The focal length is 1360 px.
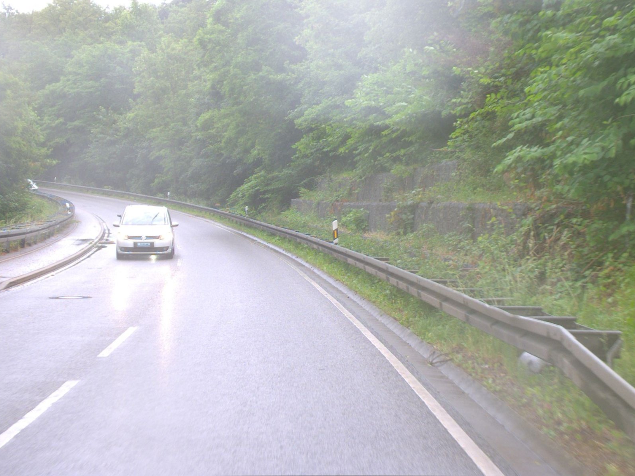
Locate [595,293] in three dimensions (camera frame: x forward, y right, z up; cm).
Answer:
(1640, 336, -67)

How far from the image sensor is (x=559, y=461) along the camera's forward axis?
28.1 feet

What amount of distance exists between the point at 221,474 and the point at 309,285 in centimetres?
2118

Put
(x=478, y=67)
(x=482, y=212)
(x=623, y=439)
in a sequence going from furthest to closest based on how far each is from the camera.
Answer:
(x=478, y=67), (x=482, y=212), (x=623, y=439)

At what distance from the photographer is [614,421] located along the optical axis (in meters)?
9.41

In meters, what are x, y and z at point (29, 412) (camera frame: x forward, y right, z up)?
(10.81, -2.29, -1.38)

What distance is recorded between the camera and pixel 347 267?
33.6 m

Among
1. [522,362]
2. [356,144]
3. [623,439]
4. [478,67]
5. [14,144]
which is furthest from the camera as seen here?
[14,144]

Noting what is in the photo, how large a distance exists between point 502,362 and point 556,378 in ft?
8.84

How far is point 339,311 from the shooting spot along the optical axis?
864 inches

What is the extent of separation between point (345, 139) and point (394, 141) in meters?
12.0

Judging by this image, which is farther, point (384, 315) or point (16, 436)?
point (384, 315)

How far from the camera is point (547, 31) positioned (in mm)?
22306

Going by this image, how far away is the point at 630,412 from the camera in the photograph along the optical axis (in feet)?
26.7

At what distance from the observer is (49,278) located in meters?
32.2

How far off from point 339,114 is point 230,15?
61.5 ft

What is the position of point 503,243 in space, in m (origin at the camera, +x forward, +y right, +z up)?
(20.54, 2.81, -0.09)

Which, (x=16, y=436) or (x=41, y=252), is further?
(x=41, y=252)

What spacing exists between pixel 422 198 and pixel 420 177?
2.90m

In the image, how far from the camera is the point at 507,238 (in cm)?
1837

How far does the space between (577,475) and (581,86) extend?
37.6ft

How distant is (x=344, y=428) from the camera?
971cm

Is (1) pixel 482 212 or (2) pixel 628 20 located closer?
(2) pixel 628 20
